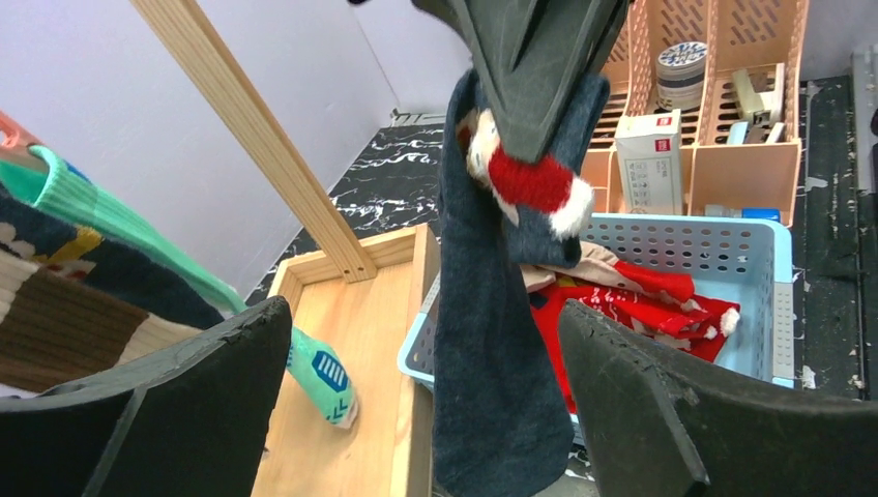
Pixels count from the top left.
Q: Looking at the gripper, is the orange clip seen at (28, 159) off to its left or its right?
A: left
